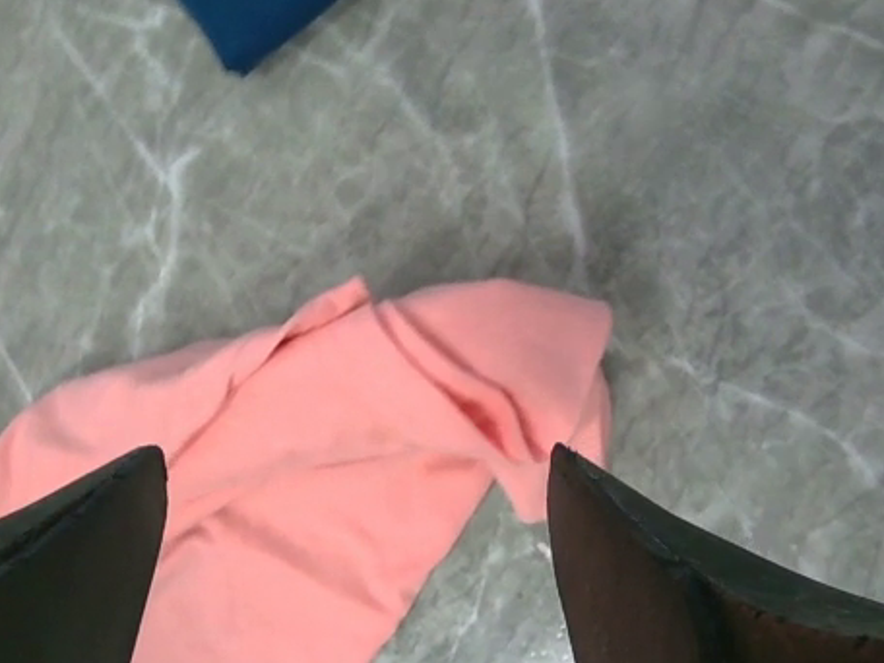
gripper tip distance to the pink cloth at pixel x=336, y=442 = 134 millimeters
